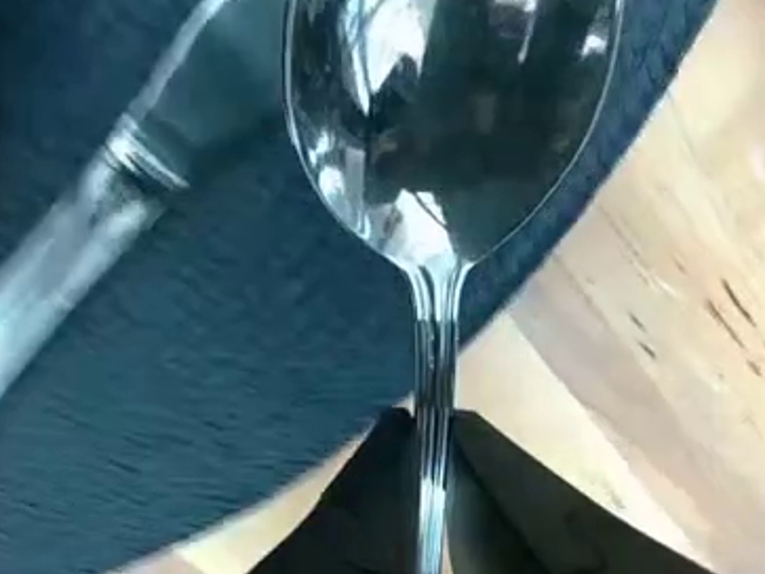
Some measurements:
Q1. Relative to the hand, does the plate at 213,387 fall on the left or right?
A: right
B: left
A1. B

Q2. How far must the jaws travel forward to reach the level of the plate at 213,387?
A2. 1.7cm.

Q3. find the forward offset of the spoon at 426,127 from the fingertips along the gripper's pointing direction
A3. 0.8cm.

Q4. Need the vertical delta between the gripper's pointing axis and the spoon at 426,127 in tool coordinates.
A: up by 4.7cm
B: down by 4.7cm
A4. A

